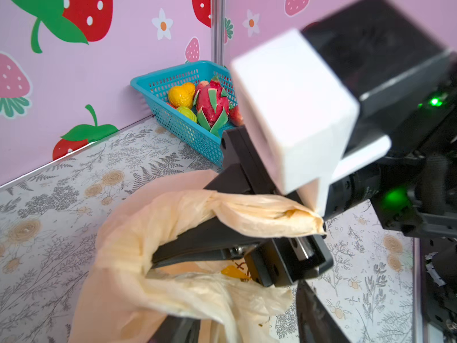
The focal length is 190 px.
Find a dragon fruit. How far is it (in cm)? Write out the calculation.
Location: (212, 100)
Endpoints: (198, 111), (226, 92)
Span in pixels = sqrt((226 - 198)^2 + (111 - 92)^2) = 34 px
Actual span ≈ 8.8 cm
Depth = focal length * actual span / span in pixels = 190 * 8.8 / 34 = 49.2 cm
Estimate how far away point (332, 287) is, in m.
0.325
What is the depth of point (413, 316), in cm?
31.5
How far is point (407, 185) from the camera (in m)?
0.153
